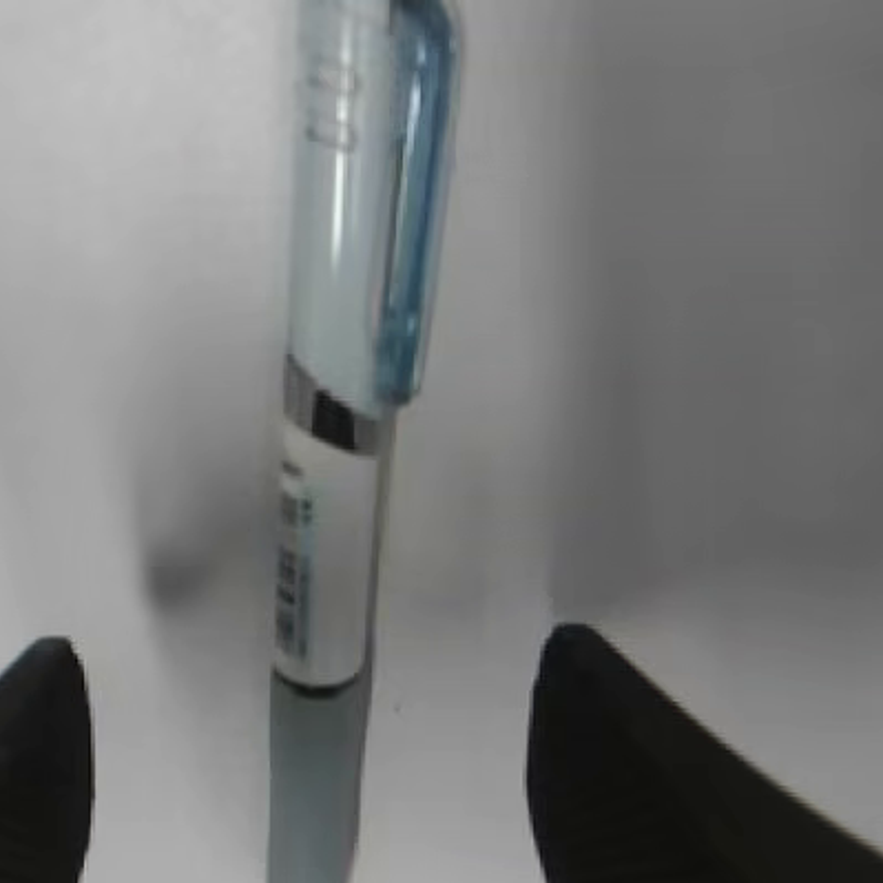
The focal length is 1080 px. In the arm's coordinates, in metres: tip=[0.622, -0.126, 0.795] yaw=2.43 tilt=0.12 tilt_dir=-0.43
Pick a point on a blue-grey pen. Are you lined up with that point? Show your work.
Blue-grey pen: pixel (379, 56)
Going straight down, the gripper lands at: (322, 654)
Gap right in the image ≈ 0.005 m
Gap up in the image ≈ 0.068 m
Image right, in the arm's axes = (cos(yaw), sin(yaw)) = (cos(2.43), sin(2.43)) = (-0.757, 0.653)
Image up, in the arm's axes = (-sin(yaw), cos(yaw)) = (-0.653, -0.757)
Move = gap right × image right + gap up × image up = 0.005 × (-0.757, 0.653) + 0.068 × (-0.653, -0.757) = (-0.048, -0.048) m
Goal = tip + move = (0.622, -0.126) + (-0.048, -0.048) = (0.574, -0.174) m
Distance to move = √((-0.048)² + (-0.048)²) = 0.068 m
Lined up (within 0.02 m)? 0.068 ≥ 0.02, so no
